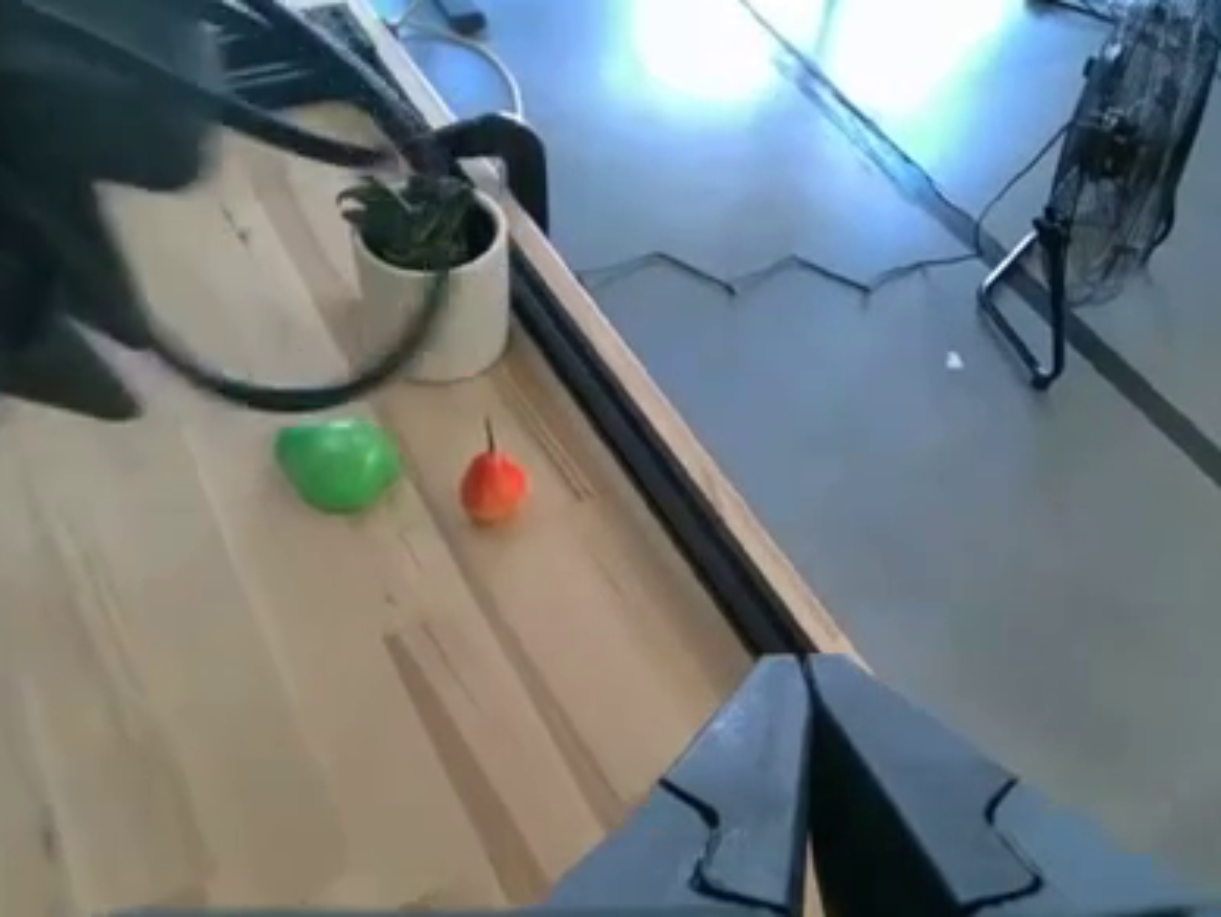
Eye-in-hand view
Operator: If the left and right halves of the photo were swapped, would the white potted plant end up in the left half?
Robot: no
Operator: If I poke the green fruit at pixel <334, 453> on its right side, will it slide toward the centre of the photo?
Robot: no
Operator: If the image is covered over from the bottom upward, is the white potted plant hidden before the green fruit at pixel <334, 453>?
Robot: no
Operator: If y grows downward from the top of the photo, does the white potted plant have a smaller y than the green fruit at pixel <334, 453>?
Robot: yes
